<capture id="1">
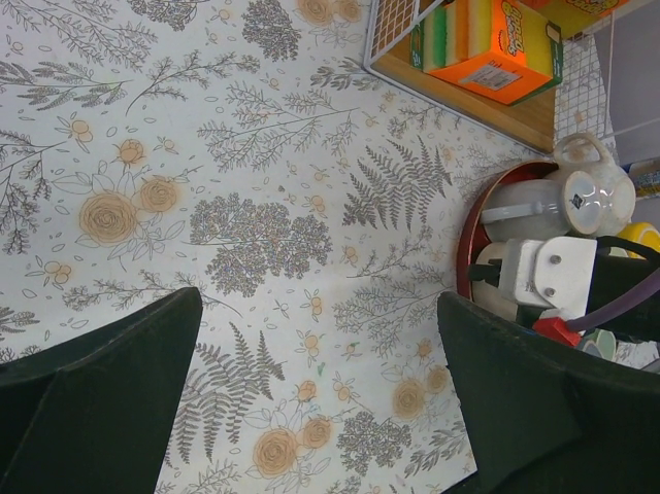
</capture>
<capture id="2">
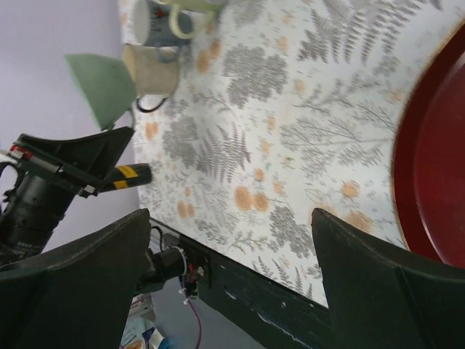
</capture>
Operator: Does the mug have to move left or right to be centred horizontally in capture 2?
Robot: right
